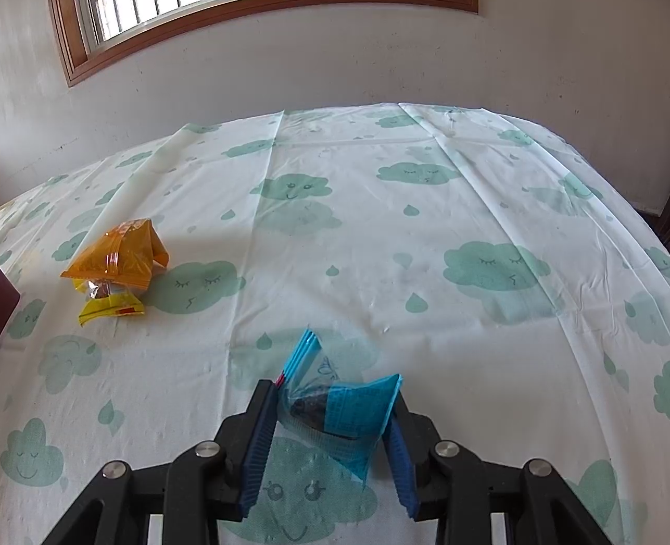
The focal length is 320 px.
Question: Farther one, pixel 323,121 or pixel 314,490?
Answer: pixel 323,121

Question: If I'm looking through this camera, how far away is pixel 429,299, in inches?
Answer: 6.3 inches

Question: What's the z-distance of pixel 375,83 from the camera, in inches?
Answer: 36.7 inches

